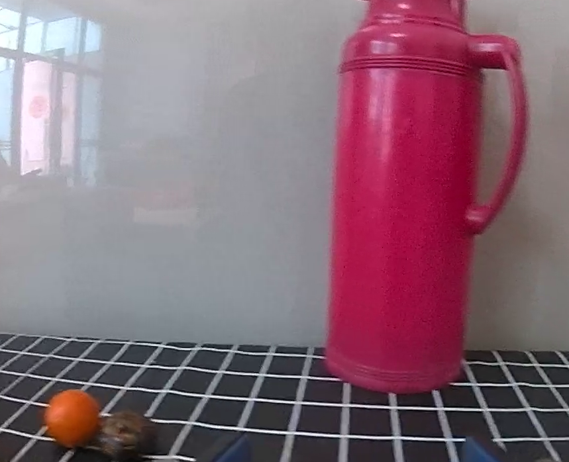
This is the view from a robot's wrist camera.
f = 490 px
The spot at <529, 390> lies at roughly 40 centimeters from the camera.
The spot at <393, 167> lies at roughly 40 centimeters from the camera.
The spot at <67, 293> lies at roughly 57 centimeters from the camera.
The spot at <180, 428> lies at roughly 35 centimeters from the camera.
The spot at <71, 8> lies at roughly 53 centimeters from the camera.
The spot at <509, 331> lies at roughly 51 centimeters from the camera.
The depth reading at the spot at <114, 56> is 53 centimeters.
